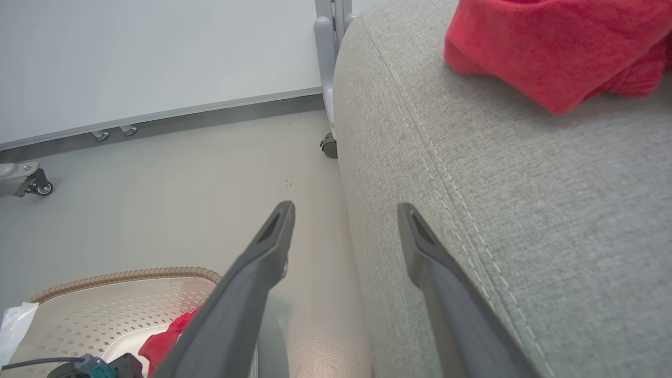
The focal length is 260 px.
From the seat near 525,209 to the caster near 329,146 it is 0.504 meters.
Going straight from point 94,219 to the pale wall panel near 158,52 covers 0.400 meters.
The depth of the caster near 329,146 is 0.595 meters.
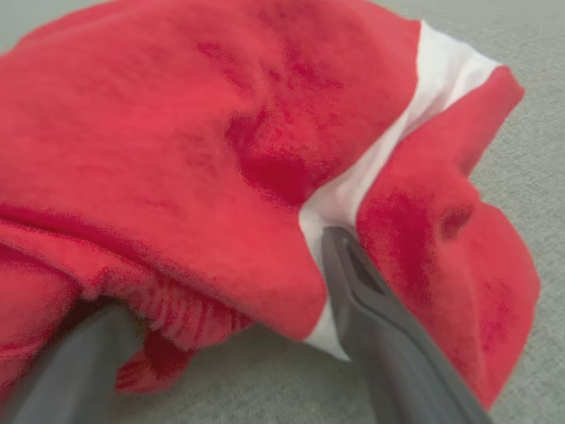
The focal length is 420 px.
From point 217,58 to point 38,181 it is 0.046 meters.
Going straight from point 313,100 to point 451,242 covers 0.046 meters.
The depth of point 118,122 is 0.077 meters.
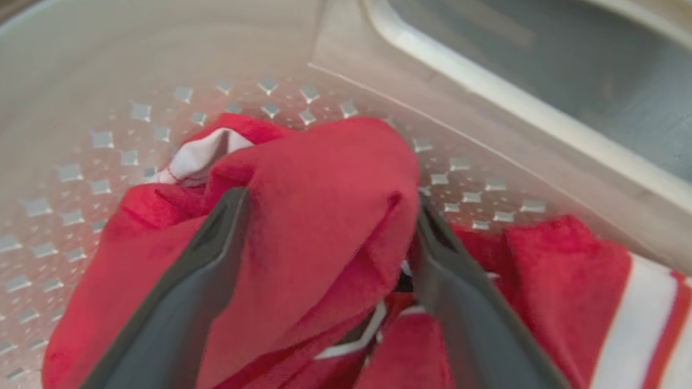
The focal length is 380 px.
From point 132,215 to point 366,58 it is 0.087 meters.
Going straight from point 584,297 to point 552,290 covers 0.008 meters.
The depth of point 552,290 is 0.110 meters.
